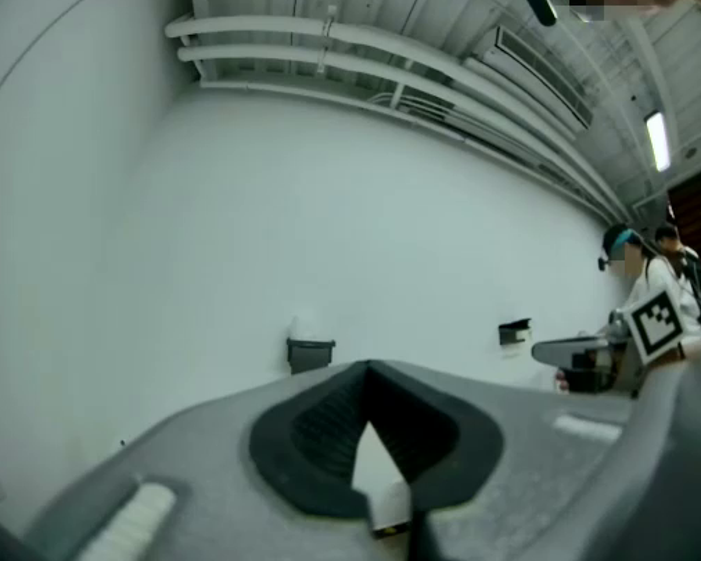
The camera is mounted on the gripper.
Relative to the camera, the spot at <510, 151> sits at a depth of 1.677 m.
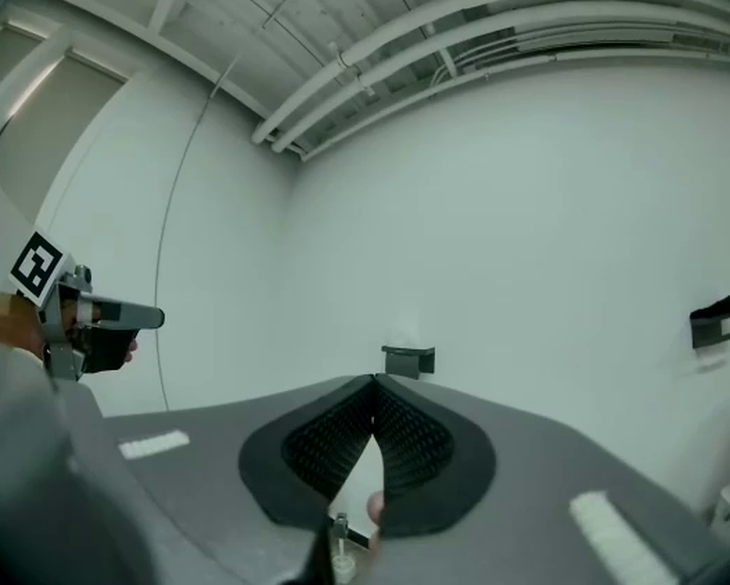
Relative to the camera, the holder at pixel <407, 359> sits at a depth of 0.905 m.
